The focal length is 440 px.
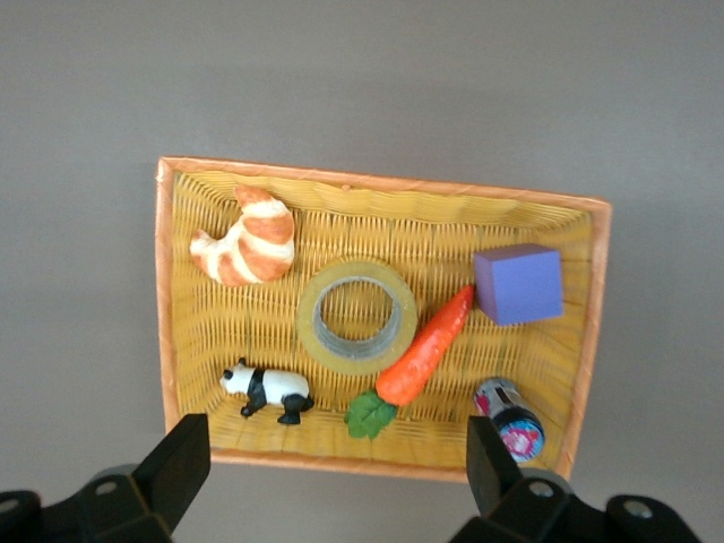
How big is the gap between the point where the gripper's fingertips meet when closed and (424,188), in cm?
25.7

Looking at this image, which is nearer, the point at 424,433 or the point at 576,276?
the point at 576,276

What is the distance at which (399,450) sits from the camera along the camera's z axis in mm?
441

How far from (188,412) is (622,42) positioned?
0.550 metres

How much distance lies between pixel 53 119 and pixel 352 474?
479mm

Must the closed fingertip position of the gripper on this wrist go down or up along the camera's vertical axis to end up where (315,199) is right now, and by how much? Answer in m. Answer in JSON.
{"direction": "up", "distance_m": 0.134}

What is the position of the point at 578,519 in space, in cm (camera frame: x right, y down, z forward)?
(4.9, 5.6, 9.9)

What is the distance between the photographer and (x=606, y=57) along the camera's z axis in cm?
41.6

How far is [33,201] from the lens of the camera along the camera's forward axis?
434 millimetres

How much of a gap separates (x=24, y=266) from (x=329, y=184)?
1.093 feet

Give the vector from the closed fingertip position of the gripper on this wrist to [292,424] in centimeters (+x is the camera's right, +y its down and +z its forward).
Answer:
(-6.5, 9.1, 28.8)

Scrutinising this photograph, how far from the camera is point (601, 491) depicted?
50.2cm

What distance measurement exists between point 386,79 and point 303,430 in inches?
14.07

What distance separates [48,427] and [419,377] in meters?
0.411

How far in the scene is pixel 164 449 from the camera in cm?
12.4

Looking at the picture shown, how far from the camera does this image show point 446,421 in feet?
1.568

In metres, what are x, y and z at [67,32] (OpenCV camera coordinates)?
(-0.278, -0.228, 0.406)

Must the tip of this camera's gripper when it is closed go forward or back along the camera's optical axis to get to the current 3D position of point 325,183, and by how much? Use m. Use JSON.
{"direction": "forward", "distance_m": 0.214}

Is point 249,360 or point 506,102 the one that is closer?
point 506,102

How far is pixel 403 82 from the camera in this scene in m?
0.418

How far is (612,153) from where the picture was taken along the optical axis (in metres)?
0.432

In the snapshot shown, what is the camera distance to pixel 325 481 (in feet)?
1.628

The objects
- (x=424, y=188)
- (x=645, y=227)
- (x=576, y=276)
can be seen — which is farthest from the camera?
(x=645, y=227)

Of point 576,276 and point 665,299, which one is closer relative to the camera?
point 576,276

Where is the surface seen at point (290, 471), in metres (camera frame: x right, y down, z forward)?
(-0.085, 0.220, 0.493)

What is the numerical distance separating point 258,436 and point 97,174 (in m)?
0.305

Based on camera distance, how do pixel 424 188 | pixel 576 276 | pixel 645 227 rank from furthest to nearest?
pixel 645 227 > pixel 576 276 > pixel 424 188
